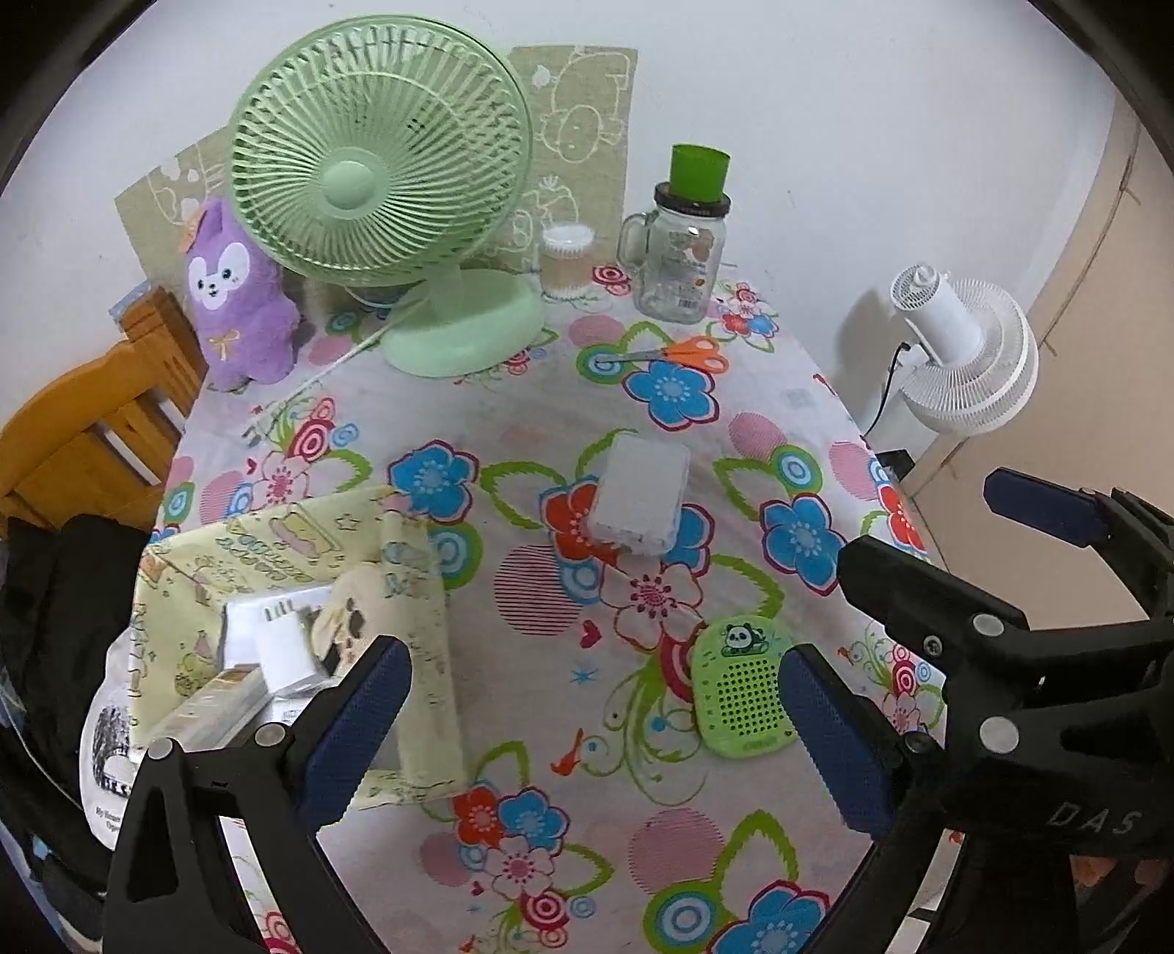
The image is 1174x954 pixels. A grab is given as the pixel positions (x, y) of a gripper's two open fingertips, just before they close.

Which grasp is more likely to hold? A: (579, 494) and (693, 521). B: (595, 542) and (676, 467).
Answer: A

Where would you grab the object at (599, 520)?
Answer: [[583, 490], [691, 516]]

